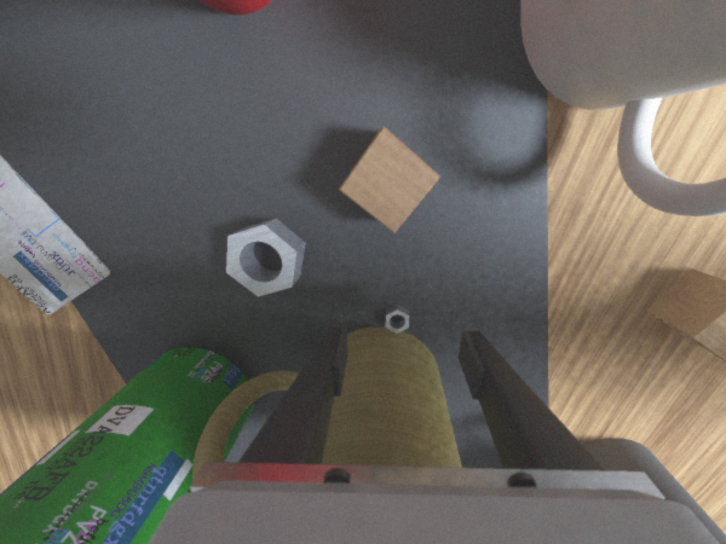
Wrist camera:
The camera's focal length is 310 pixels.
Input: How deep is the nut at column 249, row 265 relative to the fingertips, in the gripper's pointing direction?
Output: Looks like 44 mm.
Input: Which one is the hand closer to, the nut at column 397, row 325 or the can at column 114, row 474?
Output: Nearer: the nut
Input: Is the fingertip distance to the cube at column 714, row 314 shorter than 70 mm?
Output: No.
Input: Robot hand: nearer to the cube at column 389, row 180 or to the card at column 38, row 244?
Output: The cube — that one's closer.
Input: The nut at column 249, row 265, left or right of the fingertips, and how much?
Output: That's 76 mm left.
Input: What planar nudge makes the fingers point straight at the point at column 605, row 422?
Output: Shift 140 mm right and 96 mm down.
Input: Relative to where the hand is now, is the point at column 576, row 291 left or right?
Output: The point at column 576, row 291? right.
